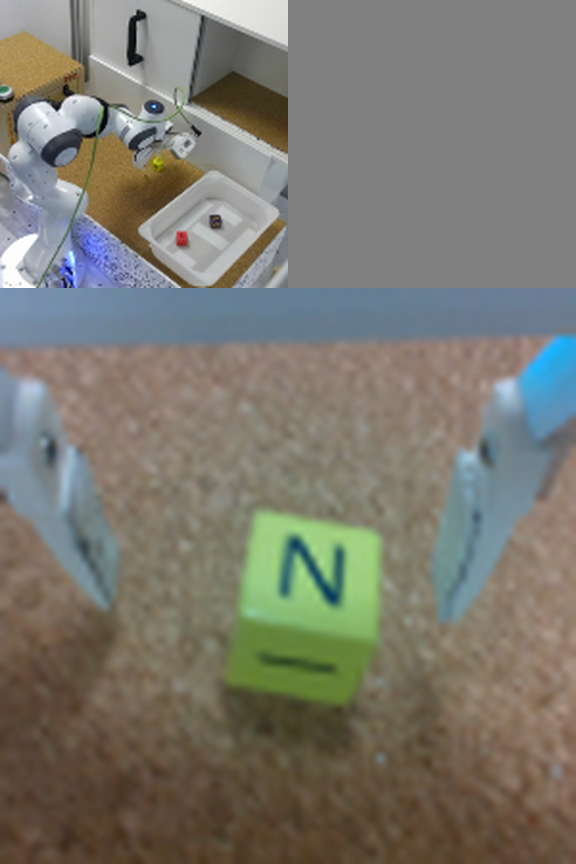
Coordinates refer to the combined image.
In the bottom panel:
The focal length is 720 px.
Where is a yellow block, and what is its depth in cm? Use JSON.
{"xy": [304, 614], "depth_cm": 16.6}
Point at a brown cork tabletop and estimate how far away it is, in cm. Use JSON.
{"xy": [140, 737], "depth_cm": 18.2}
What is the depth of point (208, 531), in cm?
22.5
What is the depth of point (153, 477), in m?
0.234
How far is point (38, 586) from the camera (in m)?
0.202
